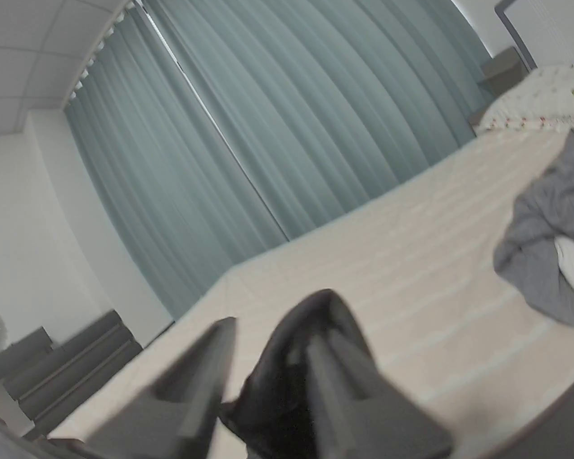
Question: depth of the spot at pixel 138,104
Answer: Close to 1.50 meters.

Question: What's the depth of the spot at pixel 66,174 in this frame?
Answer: The spot at pixel 66,174 sits about 1.69 meters away.

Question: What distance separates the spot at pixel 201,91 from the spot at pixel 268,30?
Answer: Approximately 0.61 meters.

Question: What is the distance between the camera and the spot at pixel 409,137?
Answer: Its depth is about 1.16 meters.

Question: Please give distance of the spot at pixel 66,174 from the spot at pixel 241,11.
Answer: 2.24 meters

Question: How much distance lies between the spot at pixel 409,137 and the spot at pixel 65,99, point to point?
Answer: Estimated: 3.40 meters.

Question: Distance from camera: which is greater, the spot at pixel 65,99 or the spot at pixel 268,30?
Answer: Probably the spot at pixel 65,99.

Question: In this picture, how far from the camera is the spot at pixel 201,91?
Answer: 1.35 meters, roughly.

